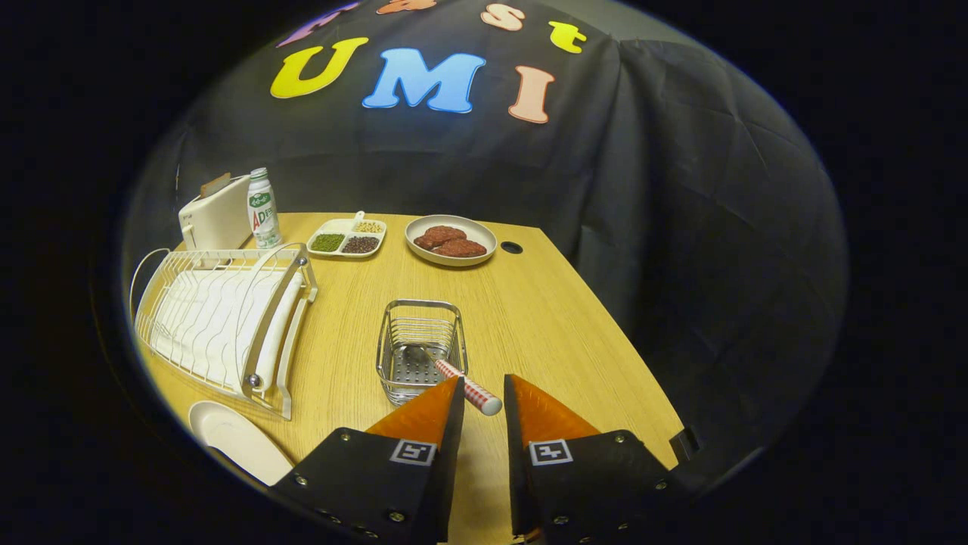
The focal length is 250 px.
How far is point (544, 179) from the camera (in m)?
0.829
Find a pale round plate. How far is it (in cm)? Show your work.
Location: (479, 233)
Edges: (405, 234), (495, 247)
Size in pixels = √((495 − 405)² + (247 − 234)²) = 91 px
Actual size ≈ 19.6 cm
Distance from the camera = focal length × actual size ÷ size in pixels = 250 × 19.6 ÷ 91 = 53.8 cm
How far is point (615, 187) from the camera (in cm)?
77.6
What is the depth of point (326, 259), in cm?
38.6
